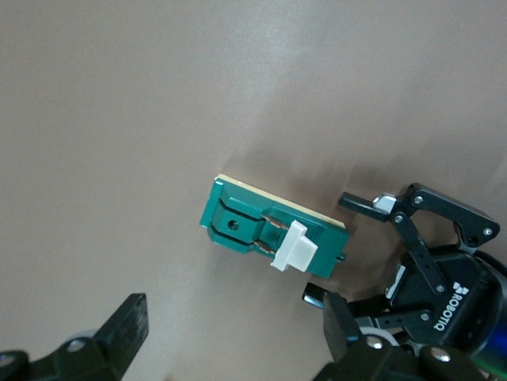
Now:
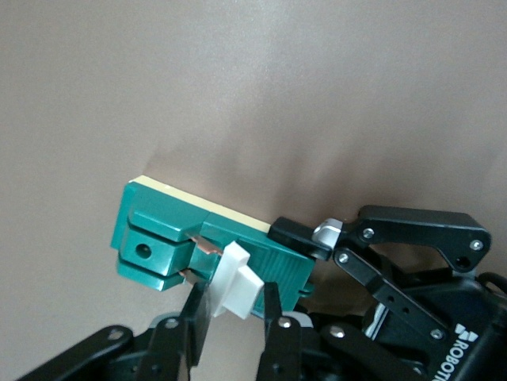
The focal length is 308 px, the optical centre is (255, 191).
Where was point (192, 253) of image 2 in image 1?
[263, 229]
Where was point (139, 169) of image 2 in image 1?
[217, 170]
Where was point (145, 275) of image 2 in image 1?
[233, 243]
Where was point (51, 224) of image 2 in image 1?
[145, 208]
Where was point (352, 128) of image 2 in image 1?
[380, 142]
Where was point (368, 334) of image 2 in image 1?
[390, 292]
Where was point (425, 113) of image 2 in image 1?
[433, 132]
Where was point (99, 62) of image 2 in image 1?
[195, 89]
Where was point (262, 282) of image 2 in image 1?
[317, 247]
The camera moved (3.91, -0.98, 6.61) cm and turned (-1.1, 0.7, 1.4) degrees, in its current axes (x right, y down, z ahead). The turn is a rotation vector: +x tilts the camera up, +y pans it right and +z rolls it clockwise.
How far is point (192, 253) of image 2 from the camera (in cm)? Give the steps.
Same point in image 1: (263, 229)
Lens distortion: small
With the camera's turn undone = (263, 229) rotated by (1.1, -0.7, -1.4) degrees = (260, 223)
Parallax in x = 260 - 192 = 68 px
Pixels from centre = 260 - 255 = 5 px
Depth = (focal length · move right - pixels from centre · move ahead) / parallax = (308 · 3.91 - 5 · 6.61) / 68 = (1204.28 - 33.05) / 68 = 1171.23 / 68 = 17.2 cm
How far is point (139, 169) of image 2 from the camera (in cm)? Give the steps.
Same point in image 1: (217, 170)
Lens distortion: small
With the camera's turn undone = (217, 170) rotated by (1.1, -0.7, -1.4) degrees = (213, 165)
Parallax in x = 213 - 139 = 74 px
Pixels from centre = 213 - 255 = -42 px
Depth = (focal length · move right - pixels from centre · move ahead) / parallax = (308 · 3.91 - (-42) · 6.61) / 74 = (1204.28 - (-277.62)) / 74 = 1481.9 / 74 = 20.0 cm
